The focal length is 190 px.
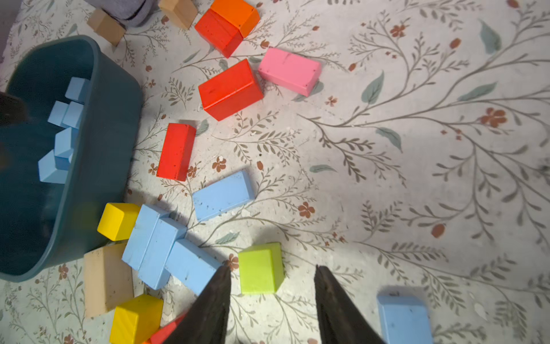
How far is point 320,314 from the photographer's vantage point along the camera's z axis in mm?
88

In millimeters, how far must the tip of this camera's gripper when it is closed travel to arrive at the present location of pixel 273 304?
102

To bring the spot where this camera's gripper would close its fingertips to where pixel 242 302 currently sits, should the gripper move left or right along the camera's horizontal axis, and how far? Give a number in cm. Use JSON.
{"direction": "left", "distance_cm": 3.0}

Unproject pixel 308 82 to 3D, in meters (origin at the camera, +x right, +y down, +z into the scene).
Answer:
(0.035, -0.078, 0.186)

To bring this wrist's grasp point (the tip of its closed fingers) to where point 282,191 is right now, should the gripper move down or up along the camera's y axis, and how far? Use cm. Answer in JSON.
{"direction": "up", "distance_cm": 3.0}

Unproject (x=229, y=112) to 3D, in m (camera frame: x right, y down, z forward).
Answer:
(-0.049, -0.059, 0.216)

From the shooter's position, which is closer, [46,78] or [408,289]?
[408,289]

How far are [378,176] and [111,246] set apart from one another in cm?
28.3

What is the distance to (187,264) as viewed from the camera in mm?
189

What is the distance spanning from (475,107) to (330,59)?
0.129m

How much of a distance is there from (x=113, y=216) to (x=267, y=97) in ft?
0.674

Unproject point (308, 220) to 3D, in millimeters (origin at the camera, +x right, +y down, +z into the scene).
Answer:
(33, 45, 179)

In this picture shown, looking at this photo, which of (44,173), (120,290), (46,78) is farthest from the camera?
(46,78)

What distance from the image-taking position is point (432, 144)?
6.35 inches

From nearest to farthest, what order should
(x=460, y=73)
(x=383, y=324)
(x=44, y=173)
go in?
(x=383, y=324) < (x=460, y=73) < (x=44, y=173)

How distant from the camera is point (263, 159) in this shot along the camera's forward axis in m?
0.201

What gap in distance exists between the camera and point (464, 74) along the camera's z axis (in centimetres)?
16.4

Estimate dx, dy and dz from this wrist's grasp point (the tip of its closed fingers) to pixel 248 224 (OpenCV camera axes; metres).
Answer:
(-0.025, 0.002, 0.099)

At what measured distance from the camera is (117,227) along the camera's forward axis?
202mm

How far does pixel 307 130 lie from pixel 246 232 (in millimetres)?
114

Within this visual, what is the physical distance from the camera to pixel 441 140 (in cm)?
16.0

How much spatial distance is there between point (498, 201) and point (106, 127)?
1.188 feet

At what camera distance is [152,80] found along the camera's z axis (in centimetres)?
26.9

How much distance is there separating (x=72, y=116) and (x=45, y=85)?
0.075 meters

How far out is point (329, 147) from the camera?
0.607 feet

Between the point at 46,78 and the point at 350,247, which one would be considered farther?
the point at 46,78
